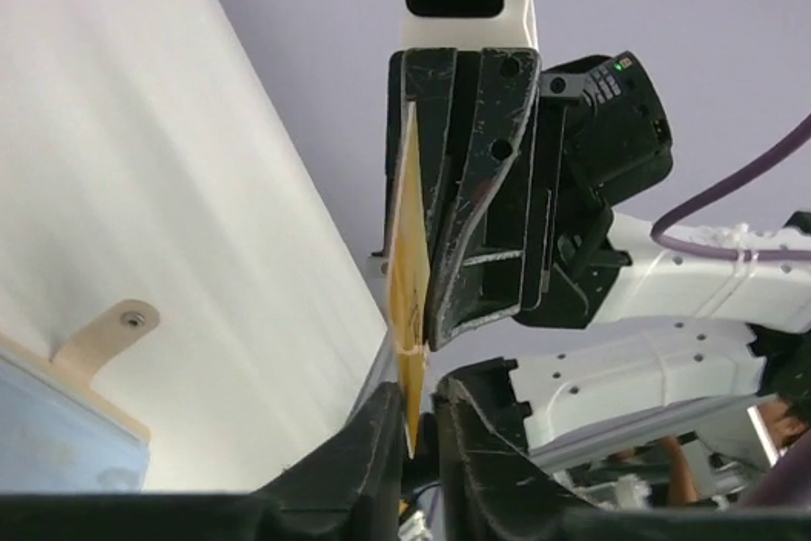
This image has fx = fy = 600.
Query: how far away is the yellow card from the camera in this shot
Result: 153 millimeters
Query: What left-right shift would put the TCP in line with the yellow card?
Result: left by 3 millimeters
